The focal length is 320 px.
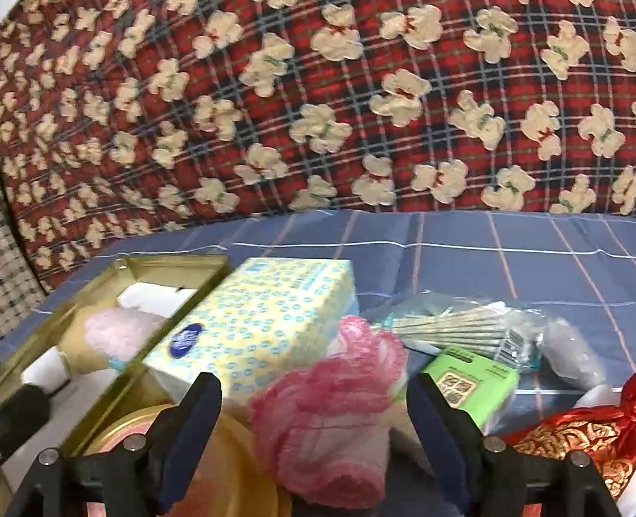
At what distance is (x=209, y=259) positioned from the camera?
0.944 ft

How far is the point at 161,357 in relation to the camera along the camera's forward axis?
174 mm

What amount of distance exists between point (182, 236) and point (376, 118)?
1.177 ft

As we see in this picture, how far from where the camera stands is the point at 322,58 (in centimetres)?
33.7

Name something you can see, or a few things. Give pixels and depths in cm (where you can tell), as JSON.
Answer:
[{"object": "pink mesh ball", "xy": [335, 425]}, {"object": "green packet", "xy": [469, 388], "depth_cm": 14.0}, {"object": "red pouch", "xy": [592, 435]}, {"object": "yellow tissue pack", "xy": [251, 331], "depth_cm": 17.4}, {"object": "round gold tin", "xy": [204, 509], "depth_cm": 8.7}]

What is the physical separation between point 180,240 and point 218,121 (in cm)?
20.8

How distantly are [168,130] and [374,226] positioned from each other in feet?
1.13

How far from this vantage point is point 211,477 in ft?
0.33

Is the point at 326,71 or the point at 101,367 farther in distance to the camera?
the point at 326,71

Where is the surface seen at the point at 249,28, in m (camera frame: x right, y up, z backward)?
(-0.083, 0.294, -0.326)

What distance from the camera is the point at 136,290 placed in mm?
351

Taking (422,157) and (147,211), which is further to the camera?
(147,211)

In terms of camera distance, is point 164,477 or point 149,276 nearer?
point 164,477

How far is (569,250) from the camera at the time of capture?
0.899ft

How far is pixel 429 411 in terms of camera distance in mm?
86

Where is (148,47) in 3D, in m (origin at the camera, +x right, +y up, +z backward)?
(-0.249, 0.327, -0.359)

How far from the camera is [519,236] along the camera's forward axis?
31.9 cm

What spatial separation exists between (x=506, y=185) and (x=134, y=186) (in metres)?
0.61
